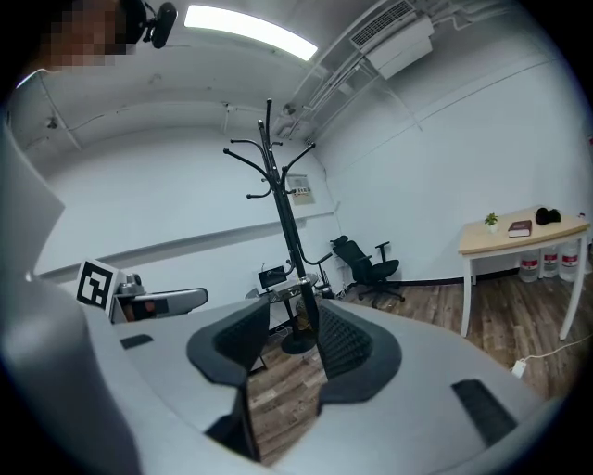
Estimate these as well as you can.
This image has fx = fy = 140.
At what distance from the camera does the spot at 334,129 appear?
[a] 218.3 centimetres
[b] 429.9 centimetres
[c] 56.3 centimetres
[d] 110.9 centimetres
[a]

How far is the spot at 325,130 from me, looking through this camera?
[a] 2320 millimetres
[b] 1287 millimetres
[a]

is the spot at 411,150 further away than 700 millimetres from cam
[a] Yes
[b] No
[a]

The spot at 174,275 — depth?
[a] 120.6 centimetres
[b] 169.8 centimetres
[a]

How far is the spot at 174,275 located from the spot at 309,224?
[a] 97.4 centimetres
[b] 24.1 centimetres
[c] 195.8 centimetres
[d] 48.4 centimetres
[c]

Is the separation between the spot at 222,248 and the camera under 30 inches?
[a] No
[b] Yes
[a]

